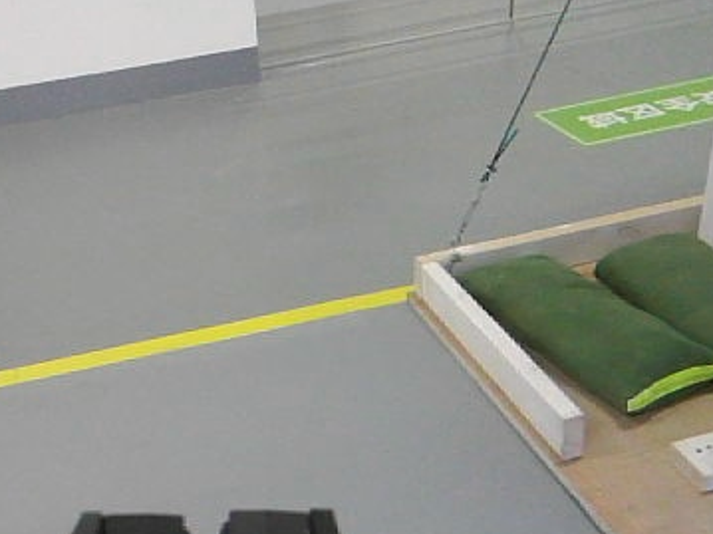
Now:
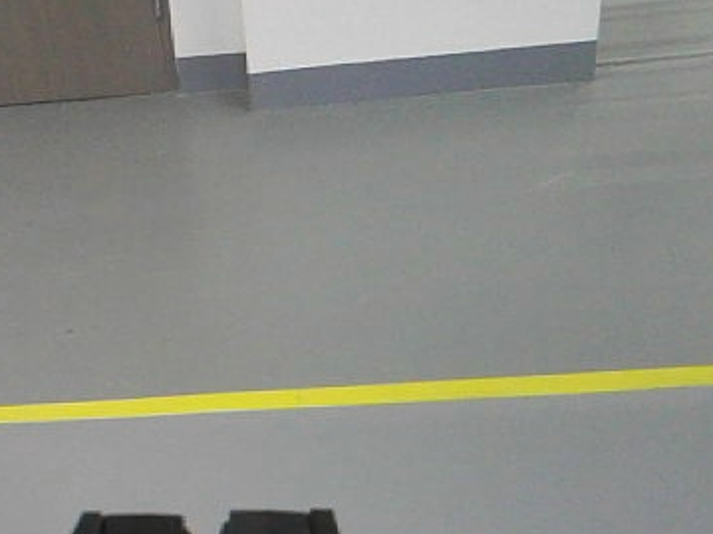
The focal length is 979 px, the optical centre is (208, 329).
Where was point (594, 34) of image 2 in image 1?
[255, 42]
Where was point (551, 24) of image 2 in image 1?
[216, 35]
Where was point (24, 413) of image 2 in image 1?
out of view
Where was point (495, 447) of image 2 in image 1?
[185, 387]
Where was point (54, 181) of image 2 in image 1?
out of view
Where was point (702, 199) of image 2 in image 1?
[346, 169]
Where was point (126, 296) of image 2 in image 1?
out of view
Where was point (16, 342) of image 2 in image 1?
out of view
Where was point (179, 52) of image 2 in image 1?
out of view
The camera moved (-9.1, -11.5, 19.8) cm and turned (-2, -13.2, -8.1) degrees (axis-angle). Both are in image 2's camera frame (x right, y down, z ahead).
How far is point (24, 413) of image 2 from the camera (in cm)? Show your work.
In image 1: out of view, so can't triangulate
Depth ≈ 170.3 cm
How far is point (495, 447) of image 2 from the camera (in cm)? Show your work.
In image 1: (185, 387)
Lens distortion: small
With the camera's turn undone = (185, 387) rotated by (2, 13.2, 8.1) degrees = (407, 366)
Parallax in x = 407 - 495 = -88 px
Pixels from centre = 407 - 208 = 199 px
Depth = (focal length * move right - pixels from centre * move ahead) / parallax = (979 * (-9.1) - 199 * 19.8) / (-88) = (-8908.9 - 3940.2) / (-88) = -12849.1 / (-88) = 146.0 cm
